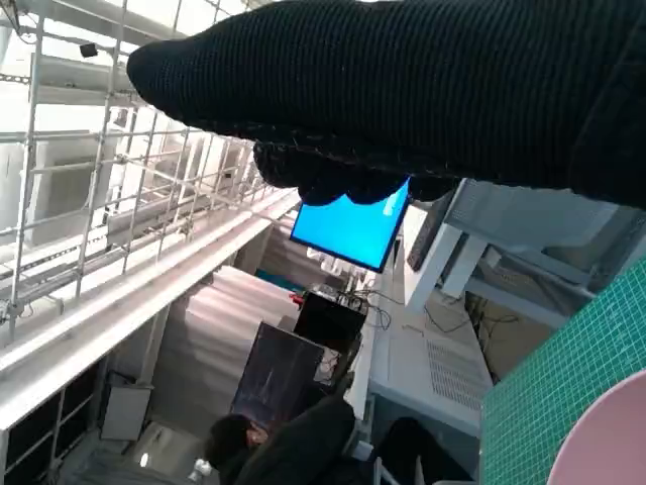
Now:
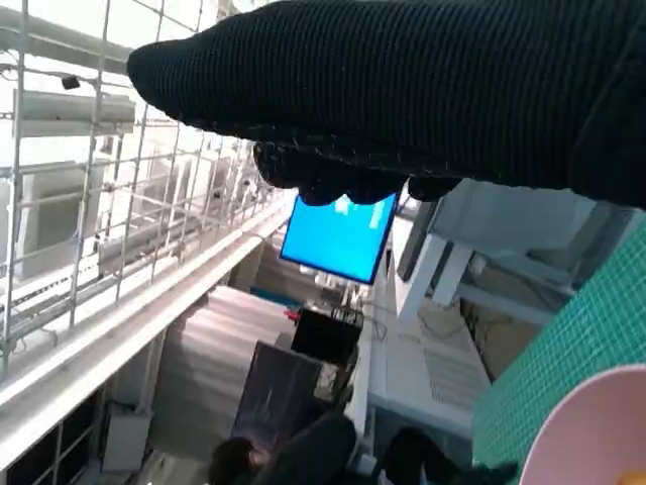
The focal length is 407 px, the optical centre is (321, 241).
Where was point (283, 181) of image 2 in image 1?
on the gripper
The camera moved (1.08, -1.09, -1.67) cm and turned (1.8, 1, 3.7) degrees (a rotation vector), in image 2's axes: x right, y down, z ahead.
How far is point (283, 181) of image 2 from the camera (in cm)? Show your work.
In image 1: it moves with the camera, so can't triangulate
Estimated depth ≈ 11.2 cm
